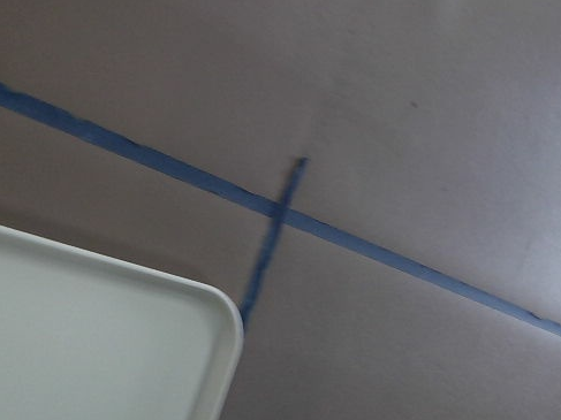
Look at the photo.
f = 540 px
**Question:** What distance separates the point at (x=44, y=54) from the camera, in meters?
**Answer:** Close to 0.247m.

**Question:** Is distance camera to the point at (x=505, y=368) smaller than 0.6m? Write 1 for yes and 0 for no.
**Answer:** 1

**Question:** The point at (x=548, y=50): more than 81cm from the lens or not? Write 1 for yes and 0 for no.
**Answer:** 0

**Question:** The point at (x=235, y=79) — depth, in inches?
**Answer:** Somewhere near 12.0in.

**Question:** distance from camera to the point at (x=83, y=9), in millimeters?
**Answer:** 256mm from the camera.

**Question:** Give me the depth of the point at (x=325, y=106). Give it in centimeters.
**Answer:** Its depth is about 34.2cm.

